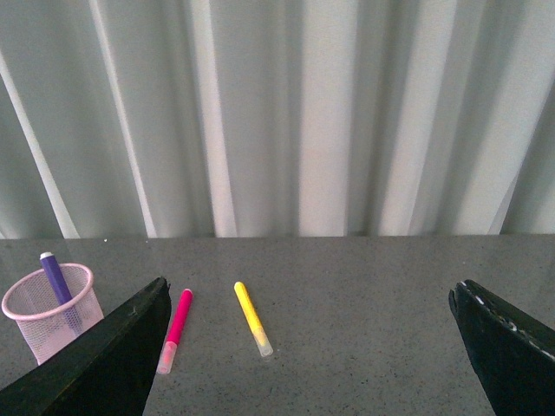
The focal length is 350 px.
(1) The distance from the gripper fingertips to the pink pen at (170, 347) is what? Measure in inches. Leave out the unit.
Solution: 14.9
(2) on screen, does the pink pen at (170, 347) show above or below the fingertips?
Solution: below
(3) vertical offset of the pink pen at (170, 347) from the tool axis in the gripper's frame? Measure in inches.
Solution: down 11.2
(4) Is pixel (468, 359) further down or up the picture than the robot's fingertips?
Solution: down
